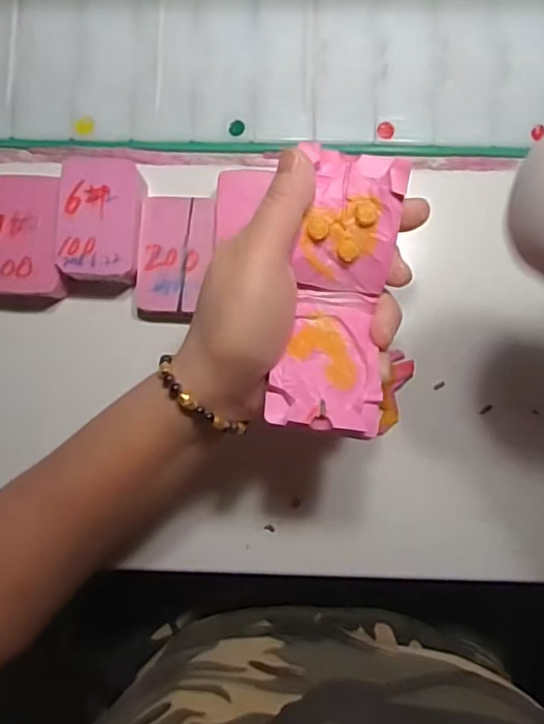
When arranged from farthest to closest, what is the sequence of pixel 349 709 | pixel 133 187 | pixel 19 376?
1. pixel 19 376
2. pixel 133 187
3. pixel 349 709

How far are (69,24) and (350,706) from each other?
0.423 m

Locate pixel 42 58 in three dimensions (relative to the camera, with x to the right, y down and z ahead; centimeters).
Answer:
(-14.8, -19.6, 37.6)

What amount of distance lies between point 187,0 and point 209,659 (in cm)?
38.9

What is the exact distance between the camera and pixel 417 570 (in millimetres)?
360

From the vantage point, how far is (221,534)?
362 millimetres

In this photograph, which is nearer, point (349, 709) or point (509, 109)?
point (349, 709)

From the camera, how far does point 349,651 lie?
11.85 inches

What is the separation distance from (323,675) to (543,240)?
0.216 metres

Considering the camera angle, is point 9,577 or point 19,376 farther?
point 19,376

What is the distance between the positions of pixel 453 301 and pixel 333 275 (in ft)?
0.355

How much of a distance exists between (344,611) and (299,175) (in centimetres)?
29.4

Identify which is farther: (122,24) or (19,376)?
(19,376)

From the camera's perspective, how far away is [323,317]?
0.290 meters

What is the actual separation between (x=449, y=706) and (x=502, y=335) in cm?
20.2

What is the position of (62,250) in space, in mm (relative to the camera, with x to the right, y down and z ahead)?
(-124, -66, 346)

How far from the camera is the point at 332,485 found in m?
0.362

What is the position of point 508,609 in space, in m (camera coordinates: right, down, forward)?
(0.203, 0.212, 0.504)

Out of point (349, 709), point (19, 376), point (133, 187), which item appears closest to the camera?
point (349, 709)

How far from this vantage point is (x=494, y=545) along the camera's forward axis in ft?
1.173

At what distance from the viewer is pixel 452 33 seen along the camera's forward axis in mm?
366

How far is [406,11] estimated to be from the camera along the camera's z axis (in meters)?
0.369

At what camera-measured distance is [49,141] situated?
14.88 inches
